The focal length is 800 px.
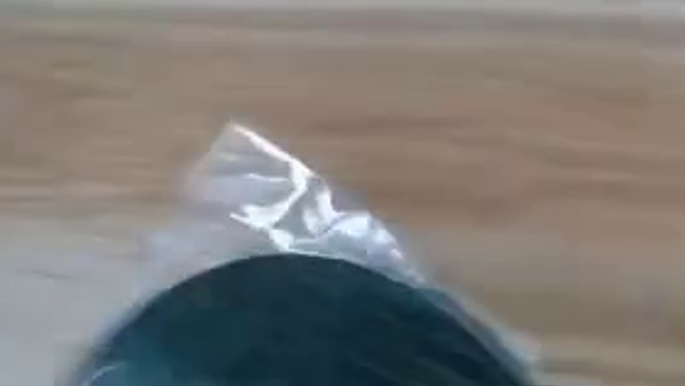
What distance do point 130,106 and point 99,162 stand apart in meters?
0.01

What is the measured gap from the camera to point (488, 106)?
0.12 metres

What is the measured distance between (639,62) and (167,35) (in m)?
0.07

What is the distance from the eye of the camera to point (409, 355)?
115 mm

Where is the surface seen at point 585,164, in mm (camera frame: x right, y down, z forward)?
(35, -4, 112)

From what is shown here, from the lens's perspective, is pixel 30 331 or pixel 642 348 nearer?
pixel 642 348

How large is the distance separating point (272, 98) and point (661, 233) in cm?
6.3

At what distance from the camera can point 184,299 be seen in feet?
0.42

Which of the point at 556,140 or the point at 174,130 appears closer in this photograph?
the point at 556,140

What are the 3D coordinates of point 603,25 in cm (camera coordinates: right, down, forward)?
(3.8, -2.4, 11.3)

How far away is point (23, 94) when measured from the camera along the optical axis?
0.472 ft

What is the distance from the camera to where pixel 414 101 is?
0.399 feet

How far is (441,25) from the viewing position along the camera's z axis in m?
0.12

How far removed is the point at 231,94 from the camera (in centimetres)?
13.1

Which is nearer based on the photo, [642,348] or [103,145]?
[642,348]

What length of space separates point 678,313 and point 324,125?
0.198 feet

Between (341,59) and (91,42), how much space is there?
4.3cm

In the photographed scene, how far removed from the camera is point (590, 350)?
0.11m

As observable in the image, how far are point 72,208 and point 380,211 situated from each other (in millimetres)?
53

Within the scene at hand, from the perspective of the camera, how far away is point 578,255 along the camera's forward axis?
0.365 ft

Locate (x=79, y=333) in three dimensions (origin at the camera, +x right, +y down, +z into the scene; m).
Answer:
(-0.043, 0.024, 0.137)
